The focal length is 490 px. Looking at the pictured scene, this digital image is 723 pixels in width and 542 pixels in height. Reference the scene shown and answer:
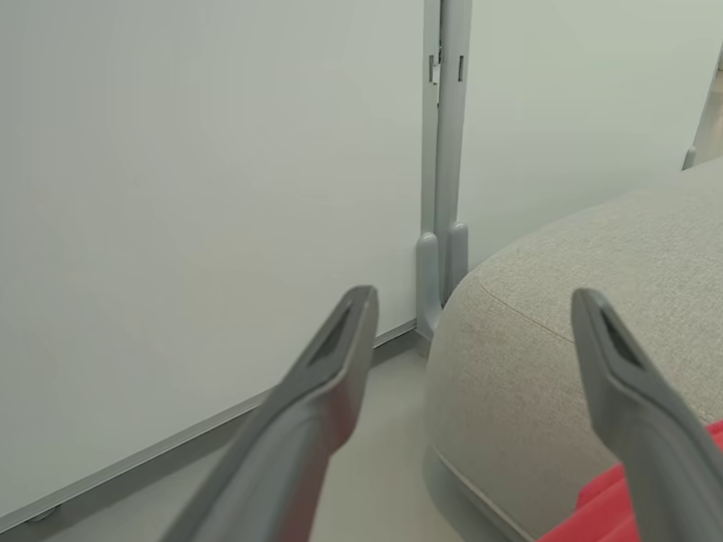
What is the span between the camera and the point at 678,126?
112.0 centimetres

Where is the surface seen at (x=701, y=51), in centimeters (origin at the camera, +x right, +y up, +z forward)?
(81.6, 54.0, 104.0)

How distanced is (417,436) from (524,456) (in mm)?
307

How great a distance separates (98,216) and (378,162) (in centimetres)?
32.4

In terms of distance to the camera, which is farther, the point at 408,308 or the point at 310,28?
the point at 408,308

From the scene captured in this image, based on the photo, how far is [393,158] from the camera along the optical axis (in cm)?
67.5

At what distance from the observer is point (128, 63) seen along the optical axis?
469mm

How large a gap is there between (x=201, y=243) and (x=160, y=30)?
212 millimetres

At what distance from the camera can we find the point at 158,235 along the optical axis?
0.54 meters

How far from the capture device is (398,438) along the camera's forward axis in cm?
70.7

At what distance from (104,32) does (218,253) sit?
0.23 metres

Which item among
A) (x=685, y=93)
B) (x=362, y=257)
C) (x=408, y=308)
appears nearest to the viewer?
(x=362, y=257)

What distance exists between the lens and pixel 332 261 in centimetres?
68.8

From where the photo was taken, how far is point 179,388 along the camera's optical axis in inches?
24.84

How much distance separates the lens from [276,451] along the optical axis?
0.07 meters

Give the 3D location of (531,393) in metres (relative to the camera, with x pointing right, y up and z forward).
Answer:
(0.145, -0.105, 0.398)

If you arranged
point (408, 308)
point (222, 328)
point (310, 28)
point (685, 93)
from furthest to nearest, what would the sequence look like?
1. point (685, 93)
2. point (408, 308)
3. point (222, 328)
4. point (310, 28)

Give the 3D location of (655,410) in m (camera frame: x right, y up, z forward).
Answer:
(0.045, -0.022, 0.068)

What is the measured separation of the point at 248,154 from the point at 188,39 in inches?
4.85

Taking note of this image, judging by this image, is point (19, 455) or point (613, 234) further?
point (19, 455)

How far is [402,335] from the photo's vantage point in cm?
90.7

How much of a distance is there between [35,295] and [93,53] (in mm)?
224

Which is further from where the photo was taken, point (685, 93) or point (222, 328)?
point (685, 93)
